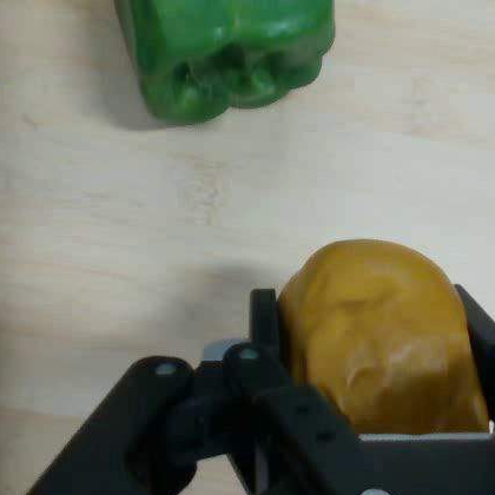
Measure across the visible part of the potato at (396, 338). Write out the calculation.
True span: about 4.0 cm
Opposite edges: (289, 355), (467, 327)
Span in the image = sqrt((467 - 289)^2 + (355 - 327)^2) = 180 px
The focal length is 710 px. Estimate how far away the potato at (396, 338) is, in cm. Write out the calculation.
Distance from the camera = focal length * true span / span in the image = 710 * 4.0 / 180 = 15.8 cm
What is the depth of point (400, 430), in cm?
14.7
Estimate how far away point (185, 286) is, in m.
0.24
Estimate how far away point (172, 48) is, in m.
0.20
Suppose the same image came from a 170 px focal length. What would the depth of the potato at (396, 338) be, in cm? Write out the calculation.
Distance from the camera = focal length * true span / span in the image = 170 * 4.0 / 180 = 3.8 cm
